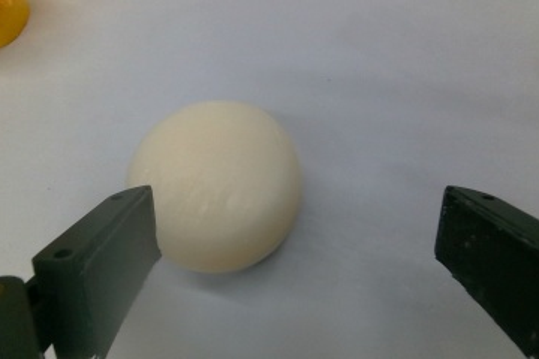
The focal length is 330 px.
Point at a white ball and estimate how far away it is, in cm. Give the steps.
Location: (216, 163)
Edges: (182, 109), (258, 260)
Size in the image = √((258 − 182)² + (260 − 109)²) = 169 px
Physical size ≈ 6.6 cm
Distance from the camera = focal length × physical size ÷ size in the image = 330 × 6.6 ÷ 169 = 12.9 cm
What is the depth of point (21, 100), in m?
0.192
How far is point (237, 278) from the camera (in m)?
0.134
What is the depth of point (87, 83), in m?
0.192
